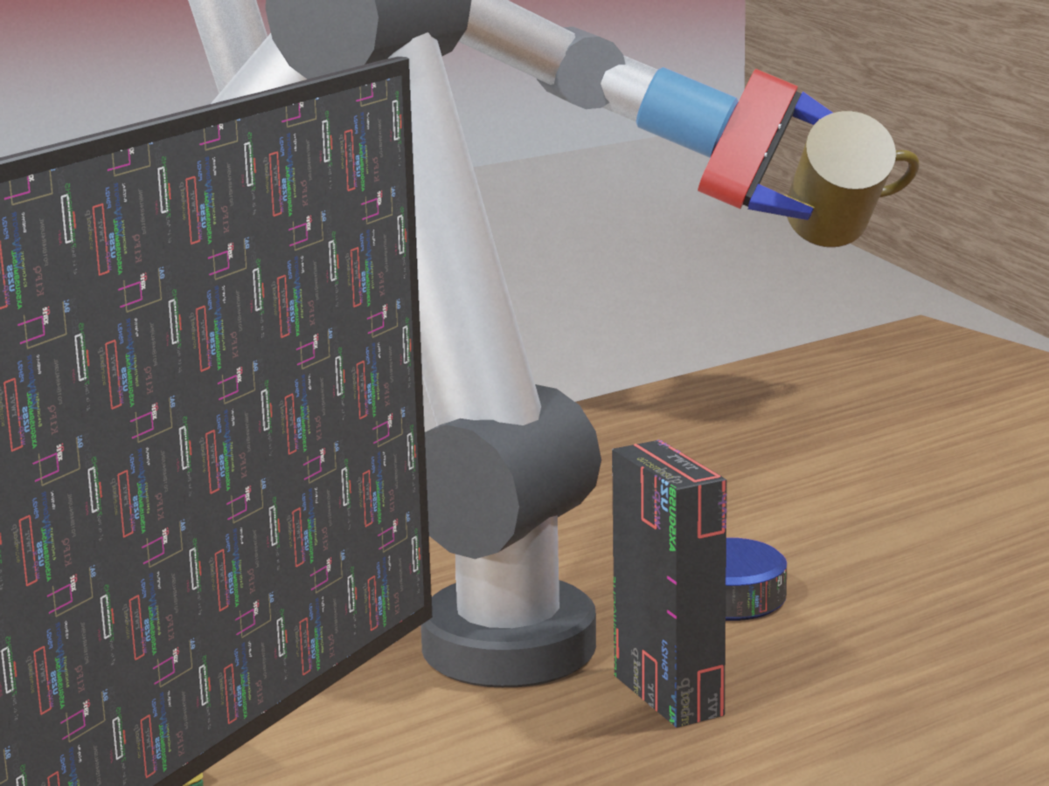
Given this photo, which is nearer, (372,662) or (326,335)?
(326,335)

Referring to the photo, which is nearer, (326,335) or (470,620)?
(326,335)

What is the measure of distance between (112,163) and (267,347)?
0.153 meters

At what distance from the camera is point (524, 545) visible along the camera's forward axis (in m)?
1.375

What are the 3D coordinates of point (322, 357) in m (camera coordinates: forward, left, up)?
(1.063, 0.108, 0.019)

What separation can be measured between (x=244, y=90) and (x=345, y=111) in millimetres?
337

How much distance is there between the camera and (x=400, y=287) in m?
1.118

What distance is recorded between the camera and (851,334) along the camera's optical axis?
7.101 feet

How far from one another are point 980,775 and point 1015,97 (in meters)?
3.884

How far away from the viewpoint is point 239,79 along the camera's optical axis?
137.4 centimetres

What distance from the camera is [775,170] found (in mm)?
6248

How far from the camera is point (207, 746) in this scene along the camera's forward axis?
1.026 metres

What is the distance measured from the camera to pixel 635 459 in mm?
1318

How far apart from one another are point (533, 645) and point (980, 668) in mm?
313

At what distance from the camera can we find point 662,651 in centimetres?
132.0

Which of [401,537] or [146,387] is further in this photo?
[401,537]

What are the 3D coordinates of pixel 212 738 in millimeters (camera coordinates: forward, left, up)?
(1029, 160, -178)

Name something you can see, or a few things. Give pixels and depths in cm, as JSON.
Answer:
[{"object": "box", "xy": [670, 581], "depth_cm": 129.4}]
